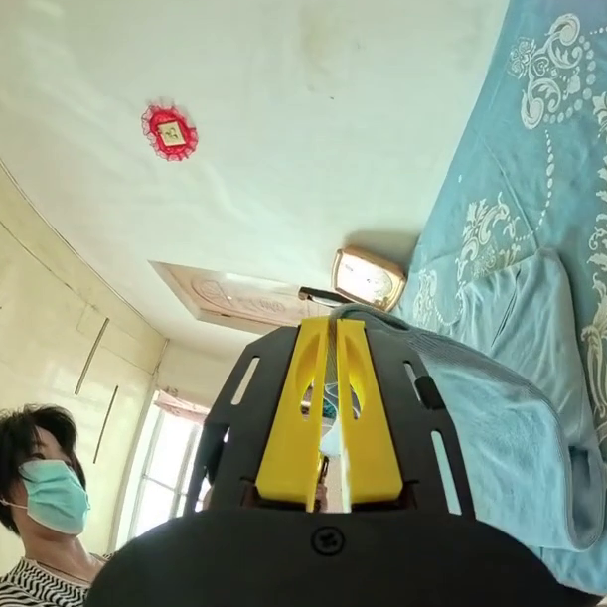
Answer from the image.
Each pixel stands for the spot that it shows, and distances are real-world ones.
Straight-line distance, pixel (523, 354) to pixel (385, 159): 0.9 m.
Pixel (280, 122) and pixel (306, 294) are 1.3 m apart.
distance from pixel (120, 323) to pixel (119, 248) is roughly 1.6 m
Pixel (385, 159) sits 1.0 m from the camera.
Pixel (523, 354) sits 0.3 m from the camera.
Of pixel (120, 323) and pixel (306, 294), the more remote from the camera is pixel (120, 323).
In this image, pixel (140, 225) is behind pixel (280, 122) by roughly 0.8 m.
